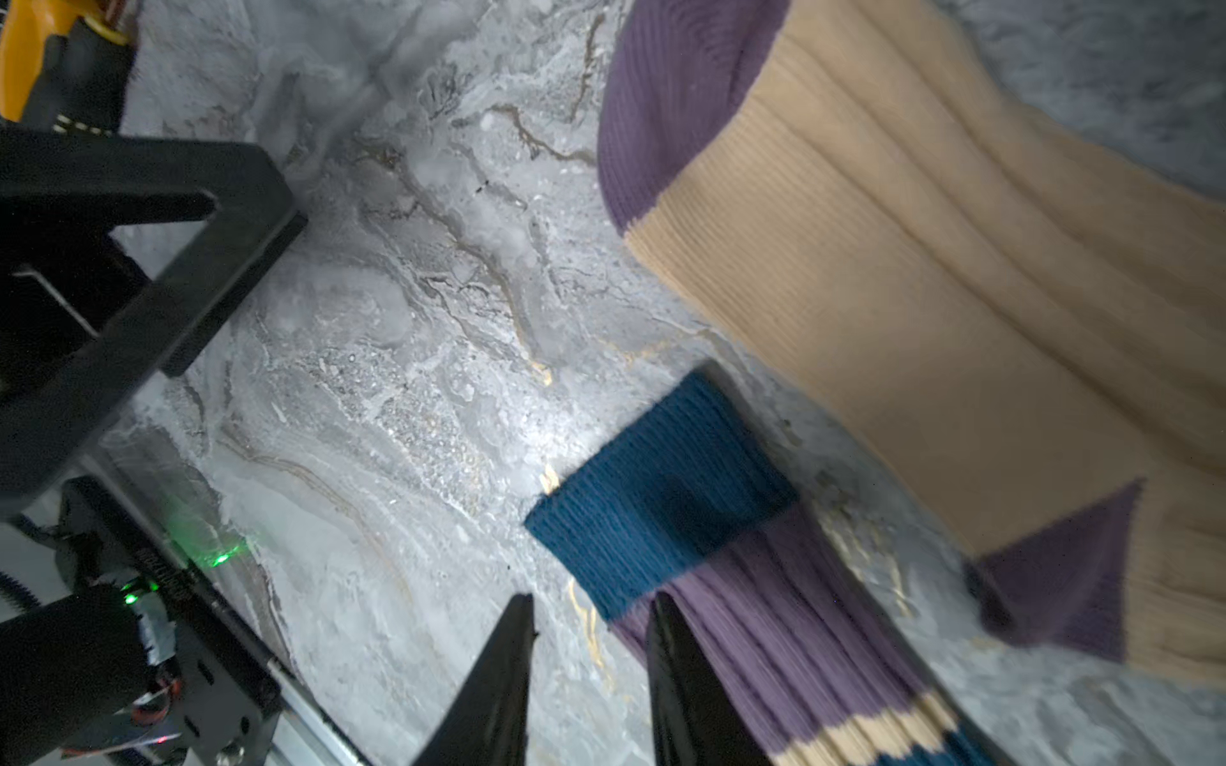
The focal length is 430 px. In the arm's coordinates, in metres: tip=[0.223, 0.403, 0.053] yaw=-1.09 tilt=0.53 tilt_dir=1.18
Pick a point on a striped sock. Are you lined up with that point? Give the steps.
Striped sock: pixel (779, 600)
Going straight down, the gripper lands at: (647, 540)
Gap right in the picture ≈ 0.038 m
Gap up in the picture ≈ -0.011 m
Picture right, in the arm's axes = (cos(yaw), sin(yaw)) = (cos(-1.09), sin(-1.09)) = (0.462, -0.887)
Picture up, in the arm's axes = (-sin(yaw), cos(yaw)) = (0.887, 0.462)
Move = gap right · picture right + gap up · picture up = 0.038 · (0.462, -0.887) + (-0.011) · (0.887, 0.462) = (0.008, -0.039) m
Target = tip + move = (0.223, 0.403) + (0.008, -0.039) = (0.231, 0.364) m
Distance to move = √(0.008² + (-0.039)²) = 0.040 m
Lined up (within 0.02 m)? 0.040 ≥ 0.02, so no
